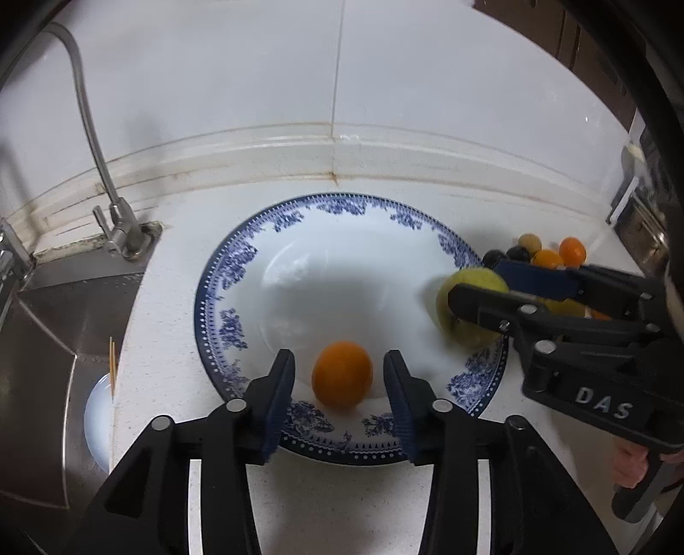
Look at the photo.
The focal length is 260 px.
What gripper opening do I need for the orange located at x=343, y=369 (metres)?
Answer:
The orange located at x=343, y=369: about 0.029 m.
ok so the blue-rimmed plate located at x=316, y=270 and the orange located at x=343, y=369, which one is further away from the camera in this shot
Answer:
The blue-rimmed plate, it's more distant.
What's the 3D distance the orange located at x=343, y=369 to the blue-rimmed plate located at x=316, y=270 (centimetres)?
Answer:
The distance is about 9.0 cm.
